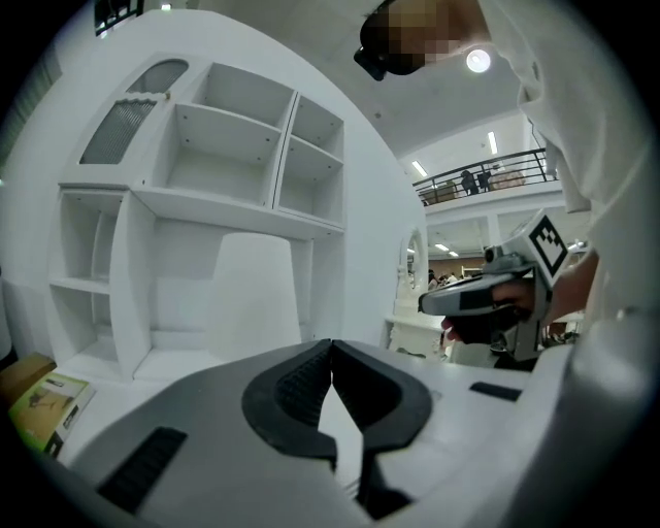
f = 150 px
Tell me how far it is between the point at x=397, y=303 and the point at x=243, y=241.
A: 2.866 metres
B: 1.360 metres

B: 1.360 metres

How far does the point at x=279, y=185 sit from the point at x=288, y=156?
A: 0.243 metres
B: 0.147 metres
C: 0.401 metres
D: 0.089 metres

A: 0.243 metres

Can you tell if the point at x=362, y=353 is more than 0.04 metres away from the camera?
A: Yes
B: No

A: Yes

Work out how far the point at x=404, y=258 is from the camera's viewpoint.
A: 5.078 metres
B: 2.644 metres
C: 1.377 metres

C: 1.377 metres

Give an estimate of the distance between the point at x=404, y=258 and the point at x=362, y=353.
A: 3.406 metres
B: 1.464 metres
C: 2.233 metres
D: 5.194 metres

B: 1.464 metres

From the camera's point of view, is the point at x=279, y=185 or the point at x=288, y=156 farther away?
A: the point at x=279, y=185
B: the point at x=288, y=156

B: the point at x=288, y=156

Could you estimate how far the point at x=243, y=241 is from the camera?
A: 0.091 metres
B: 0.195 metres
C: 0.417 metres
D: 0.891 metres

B: 0.195 metres

